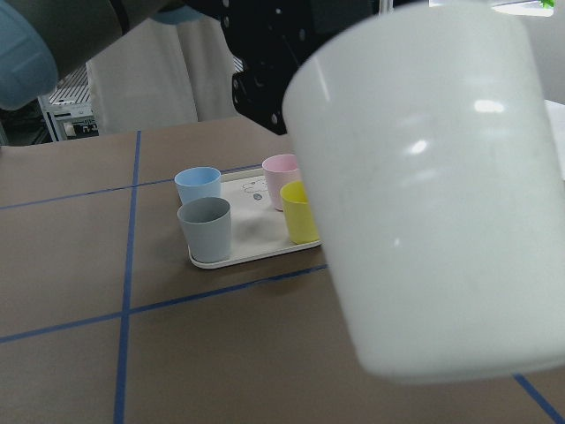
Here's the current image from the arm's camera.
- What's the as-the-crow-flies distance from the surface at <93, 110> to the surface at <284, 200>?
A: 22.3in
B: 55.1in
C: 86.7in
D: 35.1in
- B: 55.1in
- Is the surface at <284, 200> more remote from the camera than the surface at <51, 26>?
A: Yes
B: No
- A: Yes
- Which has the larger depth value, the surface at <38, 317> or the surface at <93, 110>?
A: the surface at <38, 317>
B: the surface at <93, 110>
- B: the surface at <93, 110>
